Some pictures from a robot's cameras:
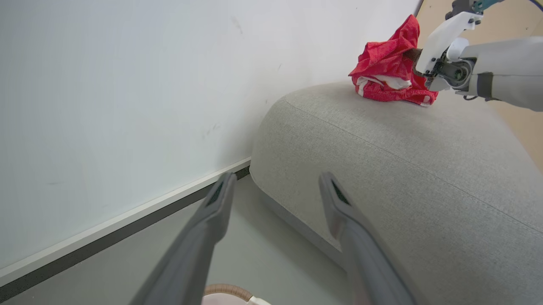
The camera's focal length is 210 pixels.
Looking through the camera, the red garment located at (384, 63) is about 383mm away.
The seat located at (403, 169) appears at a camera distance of 320mm.
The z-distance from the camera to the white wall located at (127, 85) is 329mm.
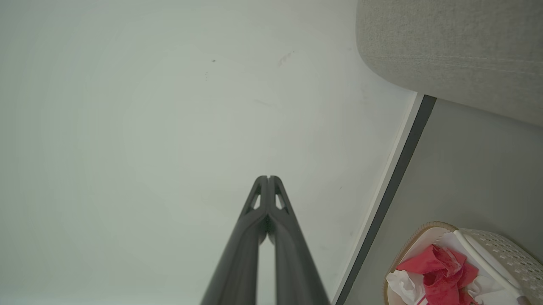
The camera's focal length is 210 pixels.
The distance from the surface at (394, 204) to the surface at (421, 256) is 321mm.
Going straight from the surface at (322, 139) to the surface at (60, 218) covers 884mm.
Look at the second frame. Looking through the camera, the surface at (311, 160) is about 621mm away.
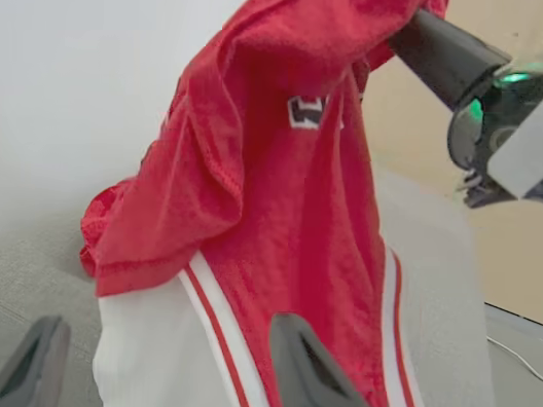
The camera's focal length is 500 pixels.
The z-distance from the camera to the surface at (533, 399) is 1212mm.
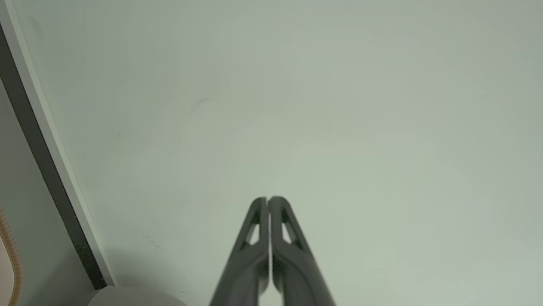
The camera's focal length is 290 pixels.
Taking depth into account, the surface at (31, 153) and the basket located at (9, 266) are 303mm apart.
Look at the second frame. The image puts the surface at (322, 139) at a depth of 589mm.
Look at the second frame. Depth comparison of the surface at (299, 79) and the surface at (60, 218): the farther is the surface at (60, 218).
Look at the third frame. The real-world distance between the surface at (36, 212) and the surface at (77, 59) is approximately 233mm.
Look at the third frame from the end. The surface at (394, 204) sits 698mm from the camera.
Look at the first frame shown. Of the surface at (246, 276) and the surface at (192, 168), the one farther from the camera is the surface at (192, 168).
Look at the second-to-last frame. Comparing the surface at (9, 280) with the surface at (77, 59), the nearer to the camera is the surface at (9, 280).
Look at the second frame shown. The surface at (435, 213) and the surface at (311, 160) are 366mm apart.
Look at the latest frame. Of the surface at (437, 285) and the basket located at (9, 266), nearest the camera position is the basket located at (9, 266).
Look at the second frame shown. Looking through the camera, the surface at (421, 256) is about 405mm away.
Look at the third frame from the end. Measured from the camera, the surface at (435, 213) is 541mm away.
